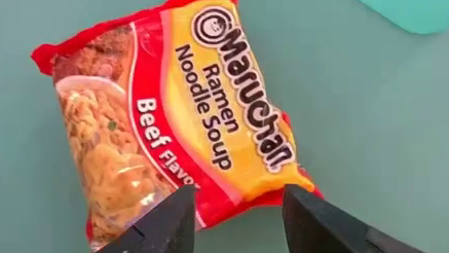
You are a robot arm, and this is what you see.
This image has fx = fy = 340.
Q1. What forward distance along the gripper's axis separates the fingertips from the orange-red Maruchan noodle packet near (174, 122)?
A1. 63 millimetres

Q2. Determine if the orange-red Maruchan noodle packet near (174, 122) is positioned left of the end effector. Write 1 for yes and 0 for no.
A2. 1

